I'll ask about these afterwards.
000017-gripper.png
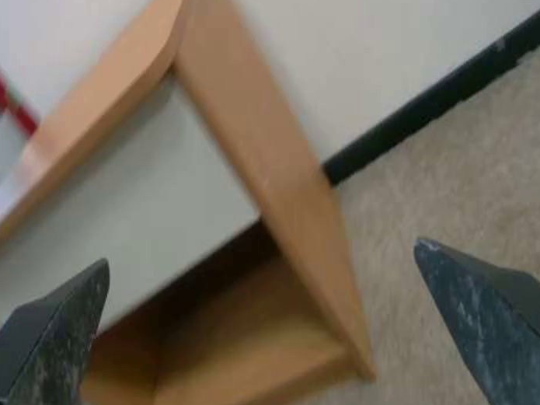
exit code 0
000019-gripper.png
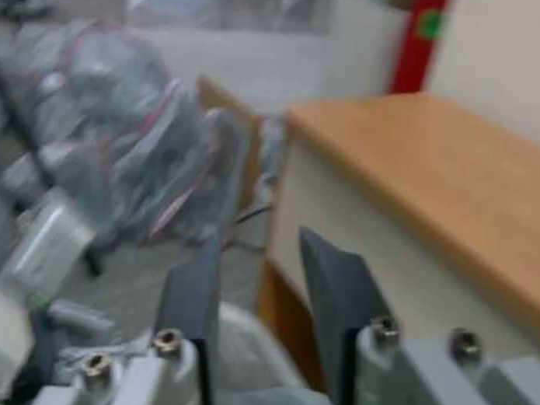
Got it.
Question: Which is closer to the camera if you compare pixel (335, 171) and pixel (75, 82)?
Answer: Pixel (335, 171).

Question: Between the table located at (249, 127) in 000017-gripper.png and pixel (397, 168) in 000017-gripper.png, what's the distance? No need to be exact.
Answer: Approximately 0.43 m.

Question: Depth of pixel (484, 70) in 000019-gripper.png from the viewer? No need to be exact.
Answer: Approximately 0.64 m.

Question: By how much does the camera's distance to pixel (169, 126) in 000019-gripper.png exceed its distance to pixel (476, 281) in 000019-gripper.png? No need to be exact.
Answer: Approximately 0.57 m.

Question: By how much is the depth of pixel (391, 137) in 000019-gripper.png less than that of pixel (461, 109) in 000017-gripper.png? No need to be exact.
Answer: 0.30 m.

